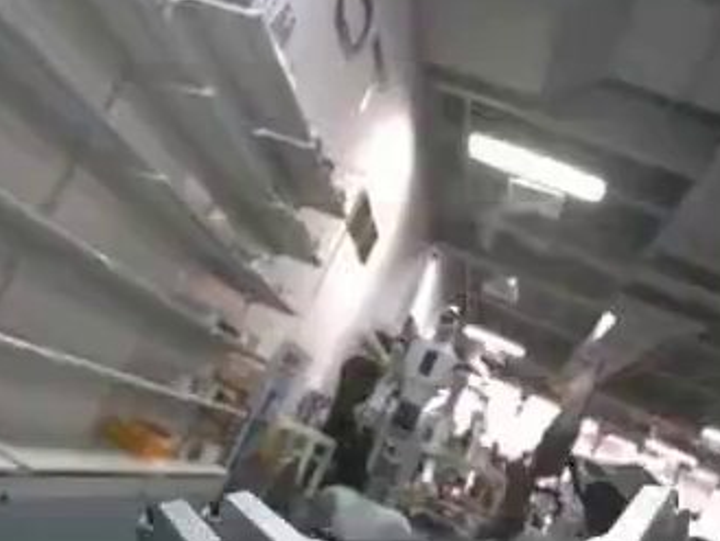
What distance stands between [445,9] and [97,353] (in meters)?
3.822

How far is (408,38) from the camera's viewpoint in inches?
218.71

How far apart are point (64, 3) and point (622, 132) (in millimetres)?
4587

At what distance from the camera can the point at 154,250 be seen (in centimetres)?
302.4

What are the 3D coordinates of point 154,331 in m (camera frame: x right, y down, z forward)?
(-0.900, 0.273, 3.246)

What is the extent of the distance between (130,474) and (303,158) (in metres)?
1.665

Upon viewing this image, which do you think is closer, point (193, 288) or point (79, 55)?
point (79, 55)

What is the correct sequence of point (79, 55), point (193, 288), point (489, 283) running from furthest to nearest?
point (489, 283) > point (193, 288) > point (79, 55)

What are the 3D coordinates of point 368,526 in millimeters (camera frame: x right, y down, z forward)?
(60, 1666, 4652)

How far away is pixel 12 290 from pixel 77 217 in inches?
13.25

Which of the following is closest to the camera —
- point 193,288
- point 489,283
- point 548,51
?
point 193,288

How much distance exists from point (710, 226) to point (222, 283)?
395.7 cm

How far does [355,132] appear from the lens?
5.105 metres

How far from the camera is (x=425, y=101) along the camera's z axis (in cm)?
671.7

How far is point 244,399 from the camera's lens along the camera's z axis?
451.6cm

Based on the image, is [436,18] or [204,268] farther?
[436,18]

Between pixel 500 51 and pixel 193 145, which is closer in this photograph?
pixel 193 145

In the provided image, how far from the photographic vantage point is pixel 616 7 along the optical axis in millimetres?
4653

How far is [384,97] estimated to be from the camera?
5.511 metres

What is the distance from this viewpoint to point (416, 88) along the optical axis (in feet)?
20.628

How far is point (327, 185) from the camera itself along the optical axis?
3.942 m

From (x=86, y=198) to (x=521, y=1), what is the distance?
11.850 feet

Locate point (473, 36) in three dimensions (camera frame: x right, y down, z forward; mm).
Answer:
(875, -1778, 5564)
